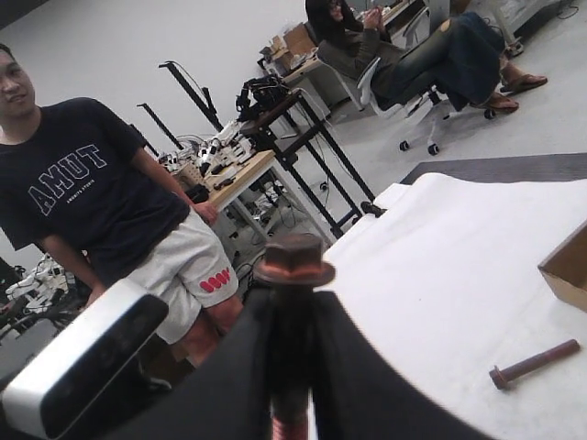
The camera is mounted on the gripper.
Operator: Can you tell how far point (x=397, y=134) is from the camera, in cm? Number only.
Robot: 329.6
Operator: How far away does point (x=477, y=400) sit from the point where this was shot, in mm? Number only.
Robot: 389
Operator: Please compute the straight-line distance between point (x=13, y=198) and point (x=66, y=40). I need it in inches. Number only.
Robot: 105.2
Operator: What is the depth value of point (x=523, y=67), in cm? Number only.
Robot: 286.3
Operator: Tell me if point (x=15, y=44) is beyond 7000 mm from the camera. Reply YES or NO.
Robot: NO
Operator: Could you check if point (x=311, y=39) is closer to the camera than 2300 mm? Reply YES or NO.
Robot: NO
